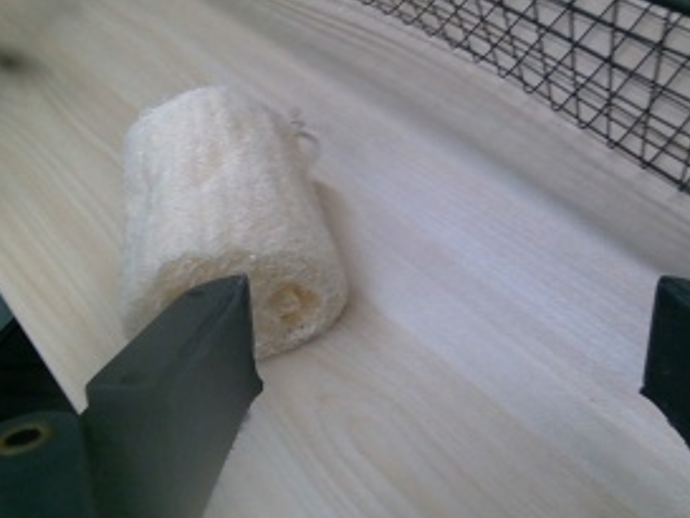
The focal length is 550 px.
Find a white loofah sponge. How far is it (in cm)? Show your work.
Location: (226, 216)
Opposite edges: (128, 221), (325, 225)
Size in pixels = √((325 - 128)² + (225 - 221)²) = 197 px
Physical size ≈ 5.9 cm
Distance = focal length · physical size / size in pixels = 550 · 5.9 / 197 = 16.5 cm
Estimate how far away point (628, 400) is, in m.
0.16
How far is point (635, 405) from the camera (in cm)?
15.6
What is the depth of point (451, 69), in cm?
22.1
